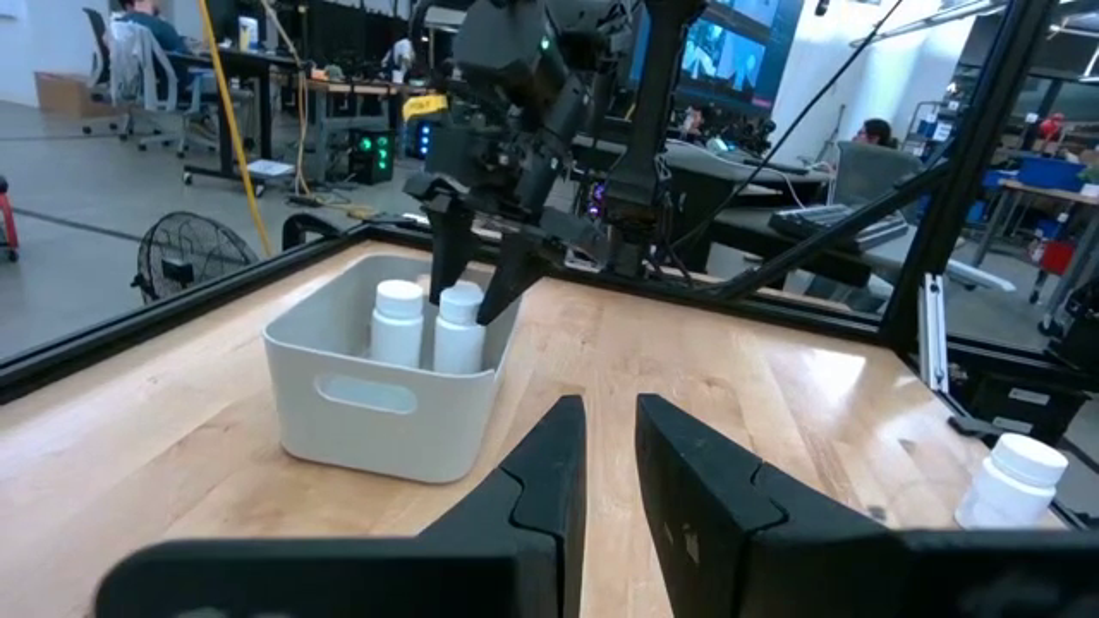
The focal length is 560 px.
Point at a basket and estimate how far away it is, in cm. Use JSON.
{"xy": [375, 418], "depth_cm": 32.5}
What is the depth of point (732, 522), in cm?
6.1
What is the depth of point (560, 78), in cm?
40.5
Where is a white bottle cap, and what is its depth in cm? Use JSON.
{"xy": [464, 297], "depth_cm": 44.0}
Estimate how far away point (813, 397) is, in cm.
54.8
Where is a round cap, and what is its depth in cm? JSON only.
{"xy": [1027, 460], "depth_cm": 36.0}
